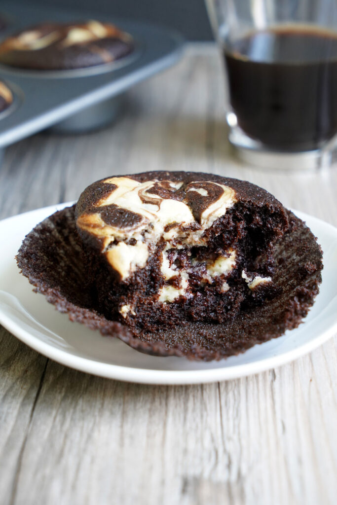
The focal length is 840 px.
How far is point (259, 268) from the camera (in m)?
0.33
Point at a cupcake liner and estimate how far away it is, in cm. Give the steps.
Location: (183, 339)
Opposite edges: (21, 271), (310, 306)
Apparent size = √((310 − 21)² + (306 − 271)²) = 291 px
Actual size ≈ 10.6 cm
Distance from the camera = focal length × actual size / apparent size = 840 × 10.6 / 291 = 30.6 cm
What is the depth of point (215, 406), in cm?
28.7
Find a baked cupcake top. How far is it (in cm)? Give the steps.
Location: (160, 212)
Opposite edges: (78, 228), (270, 194)
Apparent size = √((270 − 78)² + (228 − 194)²) = 195 px
Actual size ≈ 7.2 cm
Distance from the camera = focal length × actual size / apparent size = 840 × 7.2 / 195 = 31.0 cm
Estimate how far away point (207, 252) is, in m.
0.32
